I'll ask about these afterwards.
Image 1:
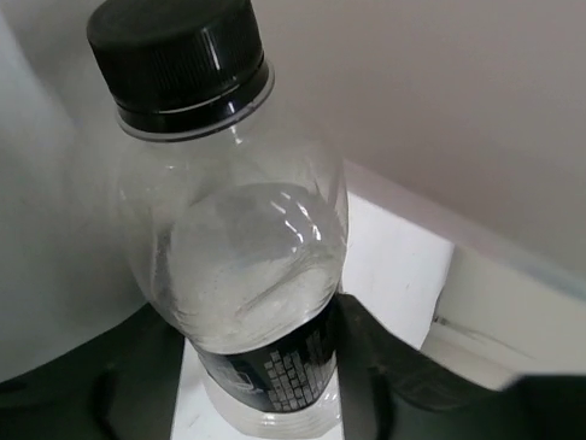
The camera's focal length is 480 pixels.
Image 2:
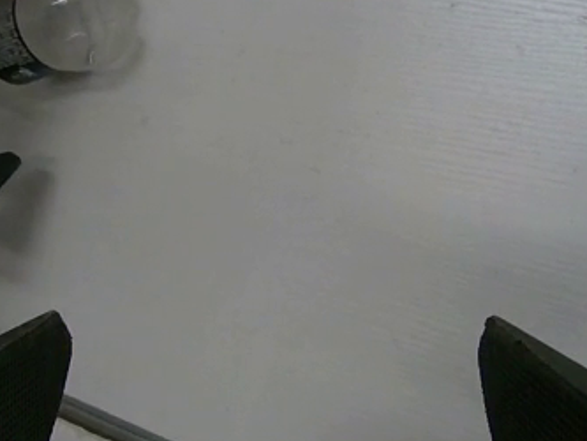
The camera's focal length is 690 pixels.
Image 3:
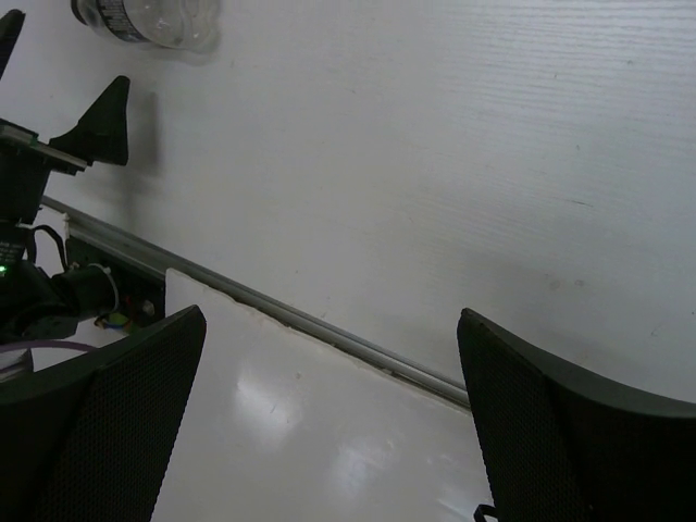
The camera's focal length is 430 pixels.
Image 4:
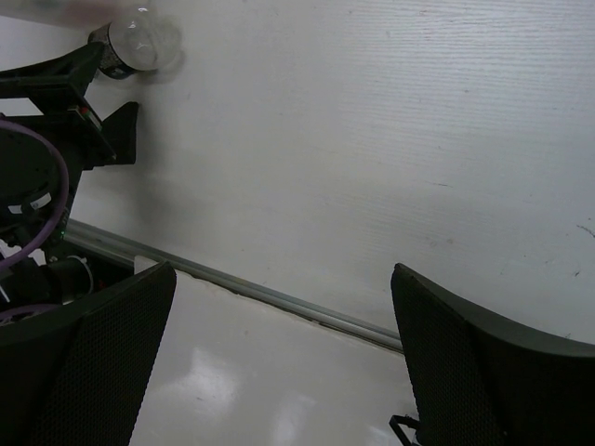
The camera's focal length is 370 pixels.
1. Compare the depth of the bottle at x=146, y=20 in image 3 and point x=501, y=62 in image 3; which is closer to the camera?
point x=501, y=62 in image 3
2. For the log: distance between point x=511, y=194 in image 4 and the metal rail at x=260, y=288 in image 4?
~27.8cm
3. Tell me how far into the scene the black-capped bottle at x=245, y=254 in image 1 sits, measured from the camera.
10.0cm, roughly.
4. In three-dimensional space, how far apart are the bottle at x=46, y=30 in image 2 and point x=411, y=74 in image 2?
Around 21.9cm, point to point.
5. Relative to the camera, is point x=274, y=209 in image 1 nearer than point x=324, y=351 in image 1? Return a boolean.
true
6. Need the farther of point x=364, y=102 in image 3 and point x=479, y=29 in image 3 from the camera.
Point x=364, y=102 in image 3 is the farther one.
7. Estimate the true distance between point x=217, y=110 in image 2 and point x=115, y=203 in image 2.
Somewhere around 9.9cm.
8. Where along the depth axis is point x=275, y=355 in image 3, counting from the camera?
Maybe 42.5cm.
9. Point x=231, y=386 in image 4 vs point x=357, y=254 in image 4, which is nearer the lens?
Point x=357, y=254 in image 4, it seems.
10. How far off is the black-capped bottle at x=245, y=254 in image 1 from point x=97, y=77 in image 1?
About 5.4cm, straight-line.
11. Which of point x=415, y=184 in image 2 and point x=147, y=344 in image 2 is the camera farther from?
I think point x=147, y=344 in image 2.
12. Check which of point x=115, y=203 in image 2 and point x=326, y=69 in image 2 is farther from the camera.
That's point x=115, y=203 in image 2.
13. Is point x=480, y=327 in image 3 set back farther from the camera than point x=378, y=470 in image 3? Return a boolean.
false
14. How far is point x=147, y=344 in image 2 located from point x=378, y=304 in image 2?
Just about 16.6cm.
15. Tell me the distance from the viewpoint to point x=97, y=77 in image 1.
The camera is 10.8cm from point x=97, y=77 in image 1.
